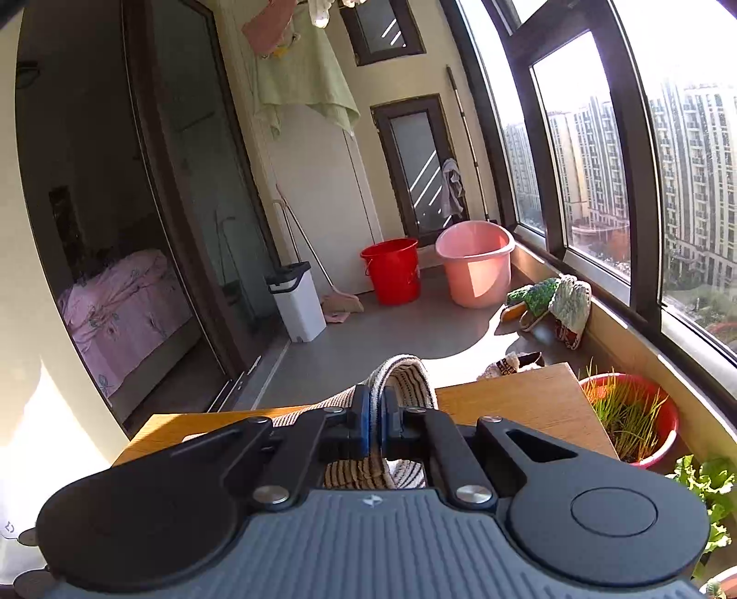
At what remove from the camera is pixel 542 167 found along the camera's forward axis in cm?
129.0

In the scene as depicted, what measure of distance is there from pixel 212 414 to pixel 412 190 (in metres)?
1.966

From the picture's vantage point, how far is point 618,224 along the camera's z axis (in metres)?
0.909

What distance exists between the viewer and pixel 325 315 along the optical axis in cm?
201.8

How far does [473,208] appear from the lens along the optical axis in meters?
2.050

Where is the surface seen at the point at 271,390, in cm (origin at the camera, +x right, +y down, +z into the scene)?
(-45.5, 34.7, 145.0)

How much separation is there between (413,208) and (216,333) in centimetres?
141.3

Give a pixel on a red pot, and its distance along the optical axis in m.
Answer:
(631,415), 0.641 m

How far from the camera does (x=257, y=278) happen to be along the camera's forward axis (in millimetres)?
2098

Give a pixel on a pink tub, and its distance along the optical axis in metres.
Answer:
(477,263), 1.565 metres

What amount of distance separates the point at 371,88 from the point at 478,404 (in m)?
2.127

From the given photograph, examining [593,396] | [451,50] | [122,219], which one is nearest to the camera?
[593,396]

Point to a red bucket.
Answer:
(393, 270)

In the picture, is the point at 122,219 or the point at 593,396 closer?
the point at 593,396

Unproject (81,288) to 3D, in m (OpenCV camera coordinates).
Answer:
(-1.312, -0.109, 1.112)

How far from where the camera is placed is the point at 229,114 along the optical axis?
1.794 m

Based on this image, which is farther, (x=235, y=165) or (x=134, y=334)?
(x=235, y=165)

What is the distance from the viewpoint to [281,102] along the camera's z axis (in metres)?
1.537

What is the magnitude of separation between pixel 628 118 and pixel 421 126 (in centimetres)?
152.8

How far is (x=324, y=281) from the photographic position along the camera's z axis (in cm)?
212.9
